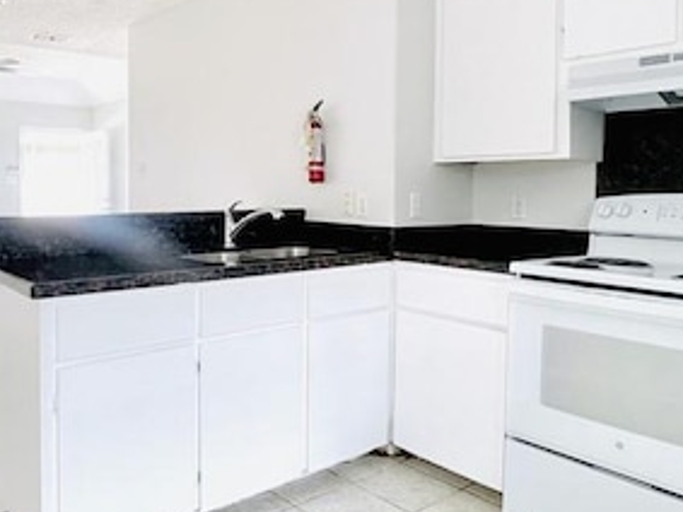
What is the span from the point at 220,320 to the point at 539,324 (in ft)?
3.71

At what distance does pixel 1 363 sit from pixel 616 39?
259cm

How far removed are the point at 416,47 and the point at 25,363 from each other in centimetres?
216

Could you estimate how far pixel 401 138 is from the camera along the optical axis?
2928 mm

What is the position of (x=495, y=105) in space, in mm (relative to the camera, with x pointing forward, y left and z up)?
(2843, -666, 687)

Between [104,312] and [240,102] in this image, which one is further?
[240,102]

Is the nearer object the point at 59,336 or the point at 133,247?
the point at 59,336

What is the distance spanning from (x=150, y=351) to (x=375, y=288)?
109 cm

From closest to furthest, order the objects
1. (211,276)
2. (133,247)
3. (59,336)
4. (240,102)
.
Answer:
(59,336) → (211,276) → (133,247) → (240,102)

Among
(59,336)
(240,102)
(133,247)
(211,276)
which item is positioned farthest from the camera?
(240,102)

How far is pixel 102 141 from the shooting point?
9.22m

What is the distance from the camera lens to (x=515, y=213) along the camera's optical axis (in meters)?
3.20

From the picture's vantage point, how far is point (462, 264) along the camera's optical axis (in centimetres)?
262

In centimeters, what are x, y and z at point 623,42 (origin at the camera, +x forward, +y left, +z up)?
(245, -105, 82)

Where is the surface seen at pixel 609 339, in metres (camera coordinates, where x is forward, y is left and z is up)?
(2.20, -0.85, -0.26)

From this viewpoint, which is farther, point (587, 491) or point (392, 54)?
point (392, 54)

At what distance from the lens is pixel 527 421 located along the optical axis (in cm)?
241

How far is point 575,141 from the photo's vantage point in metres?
2.70

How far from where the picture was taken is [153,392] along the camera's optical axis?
6.84 feet

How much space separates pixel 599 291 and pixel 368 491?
125 centimetres

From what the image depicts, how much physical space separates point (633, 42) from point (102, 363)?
2223 millimetres

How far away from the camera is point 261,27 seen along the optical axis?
352 centimetres

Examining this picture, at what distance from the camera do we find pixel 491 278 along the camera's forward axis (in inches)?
100
